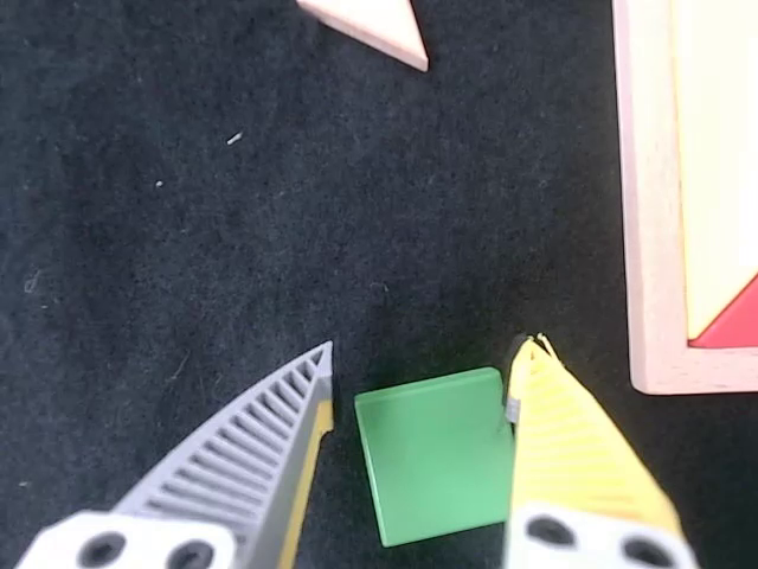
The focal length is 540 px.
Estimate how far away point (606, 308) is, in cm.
13.1
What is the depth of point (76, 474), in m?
0.138
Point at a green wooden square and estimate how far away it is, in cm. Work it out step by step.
Position in the image: (435, 449)
Edges: (425, 380), (456, 531)
Size in the image = √((456 − 425)² + (531 − 380)²) = 154 px
Physical size ≈ 3.5 cm
Distance from the camera = focal length × physical size ÷ size in the image = 540 × 3.5 ÷ 154 = 12.3 cm
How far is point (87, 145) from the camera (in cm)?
13.5
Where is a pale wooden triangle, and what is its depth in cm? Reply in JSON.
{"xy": [366, 23], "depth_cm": 12.5}
